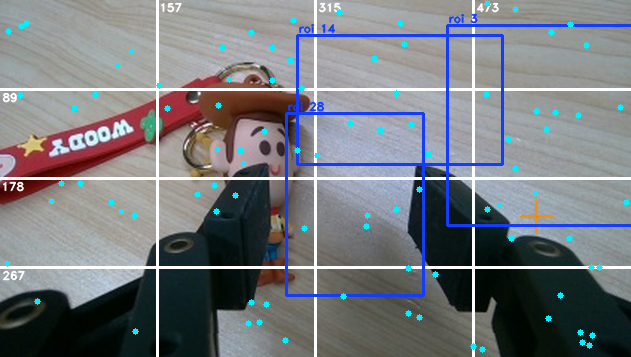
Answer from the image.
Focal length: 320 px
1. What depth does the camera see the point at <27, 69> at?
I'd estimate 0.162m.
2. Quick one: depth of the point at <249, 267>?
Somewhere near 0.073m.
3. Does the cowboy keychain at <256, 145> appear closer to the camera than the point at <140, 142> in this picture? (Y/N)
Y.
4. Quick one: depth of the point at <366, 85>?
0.146m or so.
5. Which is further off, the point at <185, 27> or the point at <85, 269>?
the point at <185, 27>
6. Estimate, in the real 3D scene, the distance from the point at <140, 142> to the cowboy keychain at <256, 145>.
About 0.063m.
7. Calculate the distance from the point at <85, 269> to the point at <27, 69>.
Somewhere around 0.113m.
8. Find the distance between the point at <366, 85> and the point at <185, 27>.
Just about 0.099m.
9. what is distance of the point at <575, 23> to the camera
Around 0.153m.
